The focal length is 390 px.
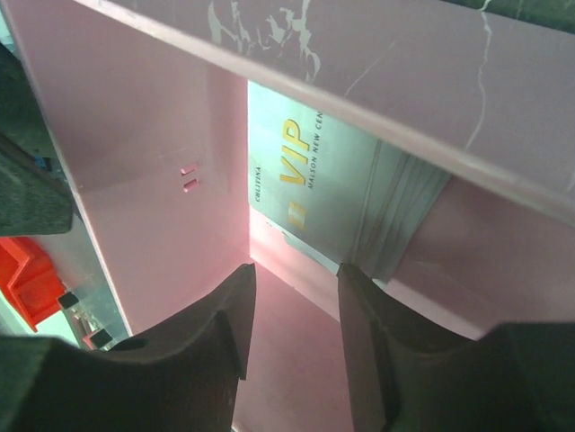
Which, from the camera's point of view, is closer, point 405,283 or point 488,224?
point 488,224

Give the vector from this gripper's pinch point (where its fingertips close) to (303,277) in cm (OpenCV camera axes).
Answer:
(1.0, 1.0, 3.5)

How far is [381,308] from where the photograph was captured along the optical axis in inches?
3.66

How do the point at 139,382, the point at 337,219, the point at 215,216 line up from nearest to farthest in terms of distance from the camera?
the point at 139,382 → the point at 337,219 → the point at 215,216

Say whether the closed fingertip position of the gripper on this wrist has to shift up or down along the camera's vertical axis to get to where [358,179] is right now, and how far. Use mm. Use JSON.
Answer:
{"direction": "up", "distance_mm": 31}

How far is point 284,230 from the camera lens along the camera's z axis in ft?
0.57

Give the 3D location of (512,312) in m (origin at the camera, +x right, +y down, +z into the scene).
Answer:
(0.074, 0.032, 0.124)

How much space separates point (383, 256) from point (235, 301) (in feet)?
0.21

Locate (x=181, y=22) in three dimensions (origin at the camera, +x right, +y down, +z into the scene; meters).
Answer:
(-0.019, -0.035, 0.071)

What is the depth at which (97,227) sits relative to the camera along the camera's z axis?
0.14m

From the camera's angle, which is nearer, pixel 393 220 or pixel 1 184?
pixel 1 184

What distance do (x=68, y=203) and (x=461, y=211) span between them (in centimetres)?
11.4

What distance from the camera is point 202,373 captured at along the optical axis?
6.9cm

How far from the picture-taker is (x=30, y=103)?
0.13m

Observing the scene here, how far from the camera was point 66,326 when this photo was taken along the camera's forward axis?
85.9cm

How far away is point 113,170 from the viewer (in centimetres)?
12.8

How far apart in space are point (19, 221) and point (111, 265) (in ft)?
0.17

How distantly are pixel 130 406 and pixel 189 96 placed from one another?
0.11 metres

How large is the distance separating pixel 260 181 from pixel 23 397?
0.452 feet

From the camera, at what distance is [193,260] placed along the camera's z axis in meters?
0.18

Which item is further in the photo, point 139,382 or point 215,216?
point 215,216

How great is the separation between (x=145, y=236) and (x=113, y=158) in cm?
3.9

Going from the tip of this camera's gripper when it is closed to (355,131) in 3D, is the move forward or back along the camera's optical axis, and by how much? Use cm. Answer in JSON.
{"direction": "back", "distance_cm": 2.8}

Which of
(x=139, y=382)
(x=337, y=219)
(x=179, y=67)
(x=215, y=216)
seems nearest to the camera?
(x=139, y=382)

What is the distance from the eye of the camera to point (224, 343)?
0.290ft

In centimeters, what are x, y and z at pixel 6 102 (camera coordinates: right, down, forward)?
(-8.8, -3.6, 12.5)

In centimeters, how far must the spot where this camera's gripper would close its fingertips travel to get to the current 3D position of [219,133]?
5.6
